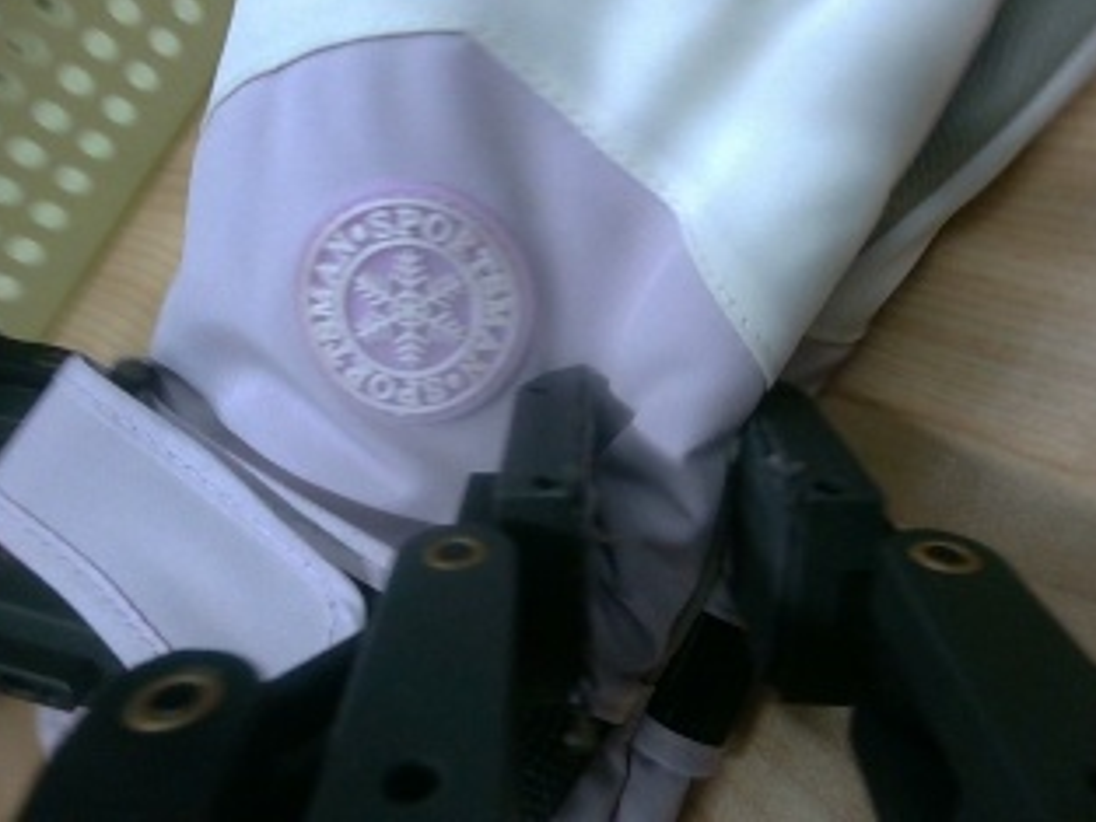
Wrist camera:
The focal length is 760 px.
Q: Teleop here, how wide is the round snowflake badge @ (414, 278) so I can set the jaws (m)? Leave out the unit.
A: 0.028
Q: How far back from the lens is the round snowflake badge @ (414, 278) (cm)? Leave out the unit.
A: 9.1
